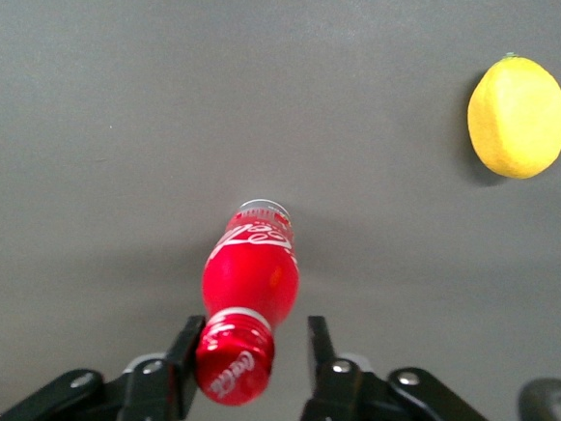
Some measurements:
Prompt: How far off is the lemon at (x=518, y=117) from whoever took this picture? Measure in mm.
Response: 248

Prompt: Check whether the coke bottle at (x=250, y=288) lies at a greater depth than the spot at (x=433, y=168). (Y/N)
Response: N

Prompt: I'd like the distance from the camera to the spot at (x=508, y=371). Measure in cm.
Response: 32.8

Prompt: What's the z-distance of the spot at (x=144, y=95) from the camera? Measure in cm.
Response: 27.5

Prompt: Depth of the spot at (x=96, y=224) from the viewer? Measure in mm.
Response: 295

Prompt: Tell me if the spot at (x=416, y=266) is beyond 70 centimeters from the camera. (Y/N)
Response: N

